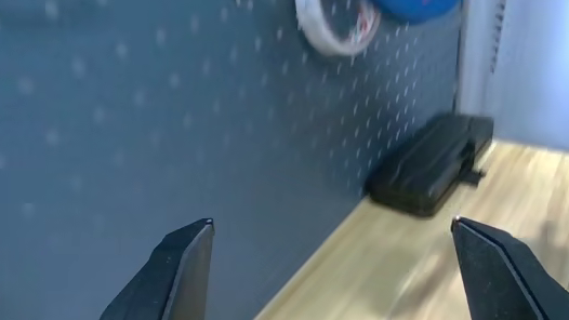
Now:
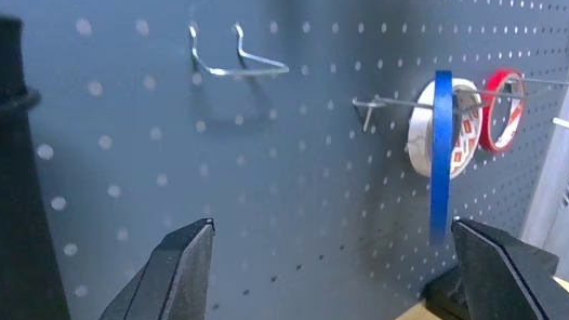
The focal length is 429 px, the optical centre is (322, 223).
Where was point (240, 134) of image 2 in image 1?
[67, 27]
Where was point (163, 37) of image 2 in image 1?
out of view
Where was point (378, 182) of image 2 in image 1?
[276, 72]
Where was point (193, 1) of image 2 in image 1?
out of view
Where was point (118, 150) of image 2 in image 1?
out of view
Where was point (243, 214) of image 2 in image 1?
[113, 132]
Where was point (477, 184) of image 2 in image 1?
[395, 58]
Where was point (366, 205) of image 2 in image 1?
[270, 100]
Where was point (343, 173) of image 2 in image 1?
[229, 64]
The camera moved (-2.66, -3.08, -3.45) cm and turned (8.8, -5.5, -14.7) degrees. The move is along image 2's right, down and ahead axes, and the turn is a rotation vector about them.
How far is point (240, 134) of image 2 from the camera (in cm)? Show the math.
Match in image 1: (67, 27)
Lens distortion: small
With the camera's turn undone = (67, 27) rotated by (-8.8, 5.5, 14.7) degrees = (176, 62)
Disparity in y = 62 - 134 = -72 px
Pixels from centre = 62 - 223 = -161 px
Depth = (focal length * move down - pixels from centre * move ahead) / disparity = (429 * (-3.08) - (-161) * (-3.45)) / (-72) = (-1321.32 - 555.45) / (-72) = -1876.77 / (-72) = 26.1 cm
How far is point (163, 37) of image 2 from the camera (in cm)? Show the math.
Match in image 1: out of view, so can't triangulate
Depth: about 20.3 cm
